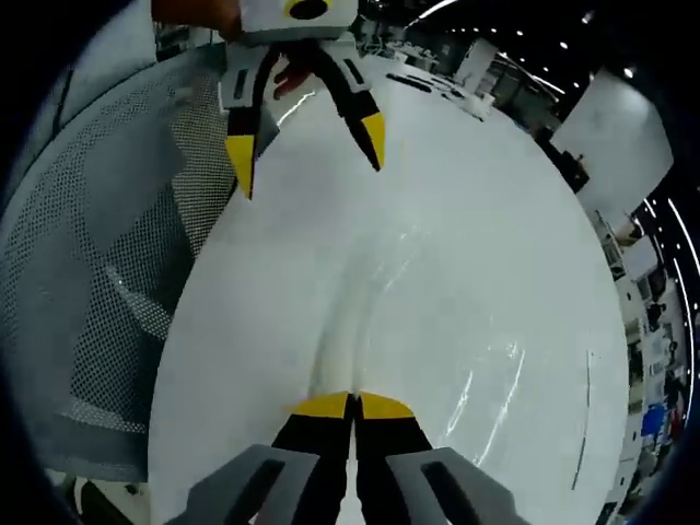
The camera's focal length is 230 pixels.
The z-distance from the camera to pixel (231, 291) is 15.9cm.
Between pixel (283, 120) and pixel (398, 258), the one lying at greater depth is pixel (283, 120).
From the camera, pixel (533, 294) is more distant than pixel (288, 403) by 10.6cm.
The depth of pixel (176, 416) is 10.8cm.
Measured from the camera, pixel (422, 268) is 21.0cm away.
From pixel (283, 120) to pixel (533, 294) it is 43.7cm.
